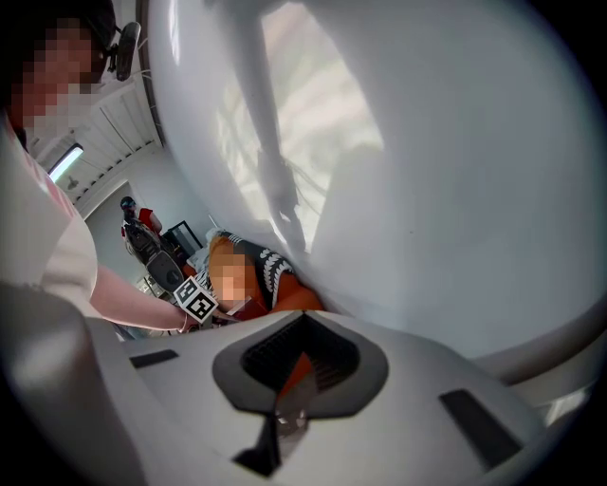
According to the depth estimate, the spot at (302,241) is 33.1cm from the camera.
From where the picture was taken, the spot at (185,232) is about 219.3cm away.
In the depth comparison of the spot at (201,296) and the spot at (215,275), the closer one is the spot at (201,296).
